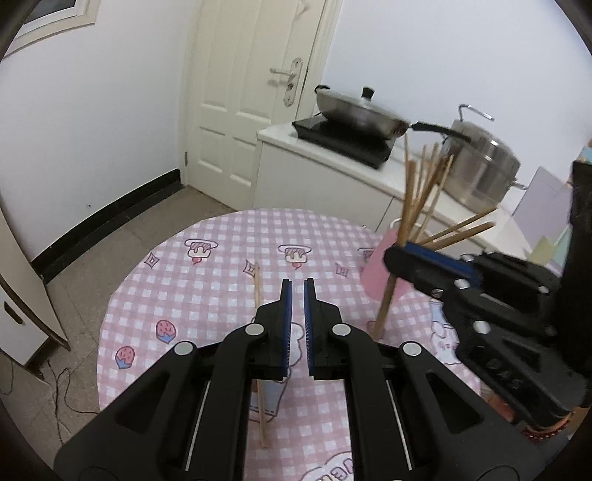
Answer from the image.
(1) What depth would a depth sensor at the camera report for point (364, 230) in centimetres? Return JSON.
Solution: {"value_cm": 46.2}
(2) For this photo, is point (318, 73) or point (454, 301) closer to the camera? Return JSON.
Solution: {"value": "point (454, 301)"}
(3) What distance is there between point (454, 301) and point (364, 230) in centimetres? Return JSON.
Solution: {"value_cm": 38.6}
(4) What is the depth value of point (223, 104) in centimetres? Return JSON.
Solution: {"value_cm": 115.6}
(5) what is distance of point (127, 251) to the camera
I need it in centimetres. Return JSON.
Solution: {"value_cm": 105.8}
